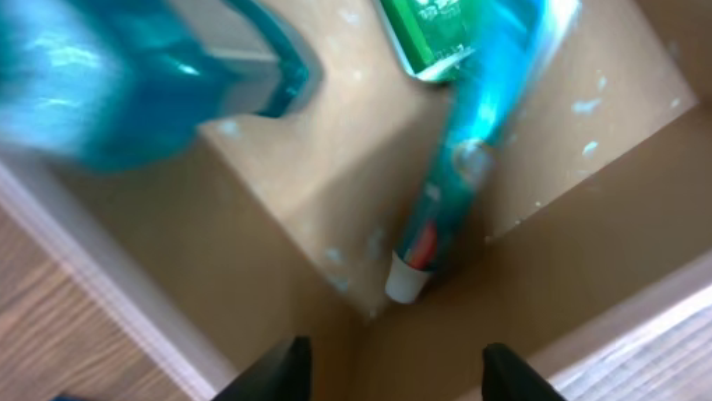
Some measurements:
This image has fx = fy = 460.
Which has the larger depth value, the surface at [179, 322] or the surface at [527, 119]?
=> surface at [527, 119]
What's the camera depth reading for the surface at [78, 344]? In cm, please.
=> 26.4
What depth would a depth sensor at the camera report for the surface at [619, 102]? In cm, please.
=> 18.0
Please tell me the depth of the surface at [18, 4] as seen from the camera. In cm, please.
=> 7.6
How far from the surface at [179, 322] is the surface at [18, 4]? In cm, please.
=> 8.7
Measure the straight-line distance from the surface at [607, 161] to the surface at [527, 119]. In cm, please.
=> 4.0
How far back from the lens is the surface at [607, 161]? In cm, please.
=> 18.8
